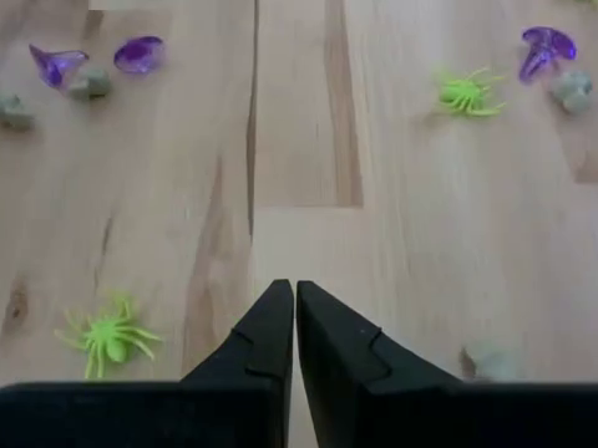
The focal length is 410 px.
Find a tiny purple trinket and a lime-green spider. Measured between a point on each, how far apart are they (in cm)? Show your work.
Tiny purple trinket: pixel (138, 55), depth ≈ 18.6 cm
Lime-green spider: pixel (462, 92), depth ≈ 17.9 cm
Difference in the image plane ≈ 14.8 cm
Depth difference = 18.6 - 17.9 = 0.7 cm
Straight-line distance = sqrt(difference in the image plane^2 + depth difference^2) = sqrt(14.8^2 + 0.7^2) = 14.8 cm
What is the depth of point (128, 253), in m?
0.152
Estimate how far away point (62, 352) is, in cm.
13.7
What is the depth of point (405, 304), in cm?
14.3
